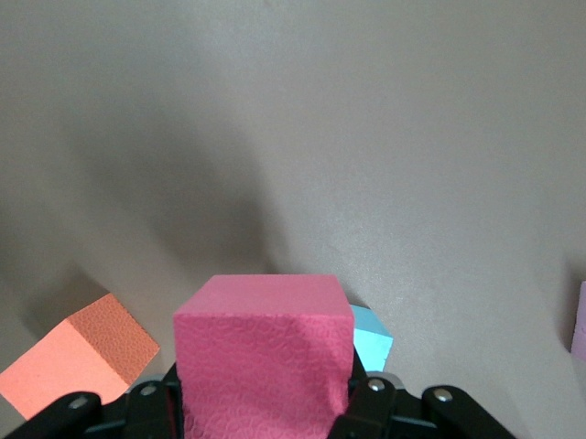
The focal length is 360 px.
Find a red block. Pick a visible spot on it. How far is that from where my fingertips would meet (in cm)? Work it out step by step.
Where the fingertips would meet: pixel (271, 349), depth ≈ 16.4 cm
Red block: pixel (265, 347), depth ≈ 11.3 cm
Ahead = object depth − fingertip depth = 11.3 − 16.4 = -5.1 cm
Right of the fingertips ≈ 0.1 cm
Down from the fingertips ≈ -1.9 cm
Straight-line distance = √(ahead² + right² + down²) = √((-5.1)² + 0.1² + (-1.9)²) = 5.4 cm
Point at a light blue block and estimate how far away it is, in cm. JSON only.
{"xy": [373, 340], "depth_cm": 22.0}
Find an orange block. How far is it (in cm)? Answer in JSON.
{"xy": [98, 349], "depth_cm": 21.7}
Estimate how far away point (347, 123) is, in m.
0.270
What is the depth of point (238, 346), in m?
0.113
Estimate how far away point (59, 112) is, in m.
0.262
